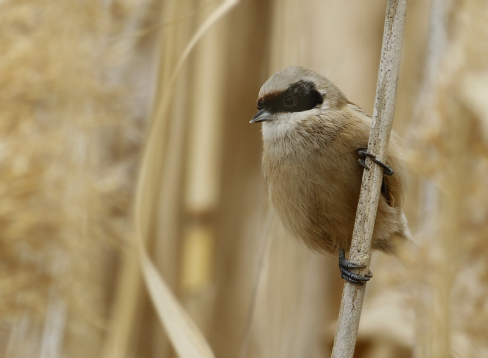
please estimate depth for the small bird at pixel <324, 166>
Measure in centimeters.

24.3 cm.

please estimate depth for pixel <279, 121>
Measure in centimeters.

24.4 cm.

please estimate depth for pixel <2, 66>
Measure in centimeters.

28.1 cm.

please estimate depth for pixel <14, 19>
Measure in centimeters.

28.4 cm.

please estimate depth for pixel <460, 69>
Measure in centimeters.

27.4 cm.

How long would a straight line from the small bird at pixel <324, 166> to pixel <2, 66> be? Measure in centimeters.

12.7 cm.

